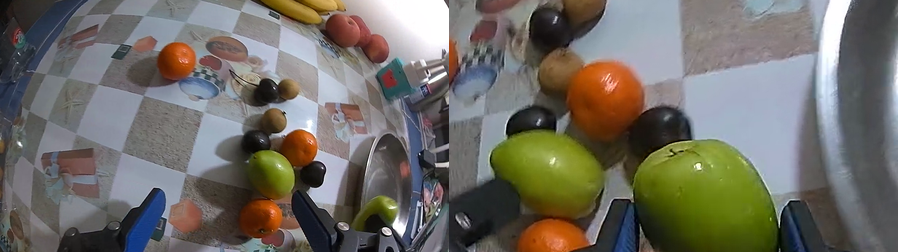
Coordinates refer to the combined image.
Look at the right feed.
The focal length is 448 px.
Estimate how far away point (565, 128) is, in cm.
23.1
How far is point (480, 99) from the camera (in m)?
0.26
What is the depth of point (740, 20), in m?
0.22
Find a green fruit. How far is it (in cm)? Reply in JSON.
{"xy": [705, 213], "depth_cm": 10.6}
